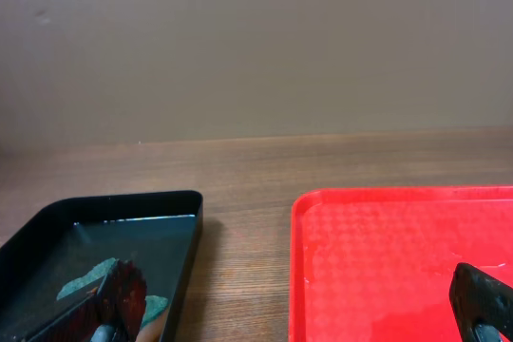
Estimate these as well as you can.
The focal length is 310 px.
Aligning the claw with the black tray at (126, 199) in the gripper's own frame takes 206 millimetres left and 120 millimetres down.
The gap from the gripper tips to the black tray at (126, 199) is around 342 millimetres.
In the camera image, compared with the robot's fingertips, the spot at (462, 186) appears higher.
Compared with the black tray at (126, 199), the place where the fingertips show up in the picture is lower.
